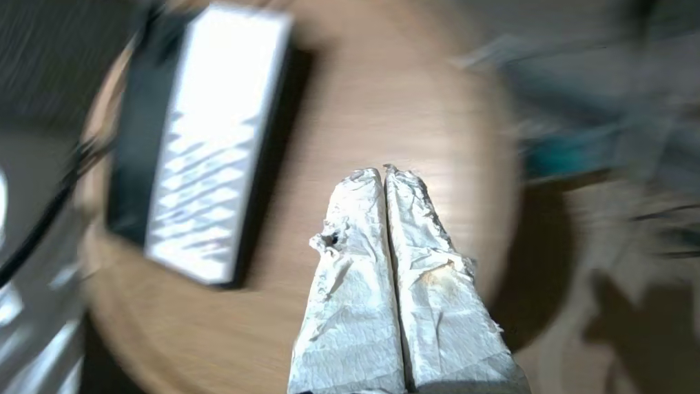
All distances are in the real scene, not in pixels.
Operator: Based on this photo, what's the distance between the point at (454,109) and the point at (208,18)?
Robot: 17.0 cm.
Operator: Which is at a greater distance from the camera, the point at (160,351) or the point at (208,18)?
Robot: The point at (160,351).
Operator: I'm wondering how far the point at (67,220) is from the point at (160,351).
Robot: 45.9 cm.
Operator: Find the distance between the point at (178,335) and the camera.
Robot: 38.4 cm.
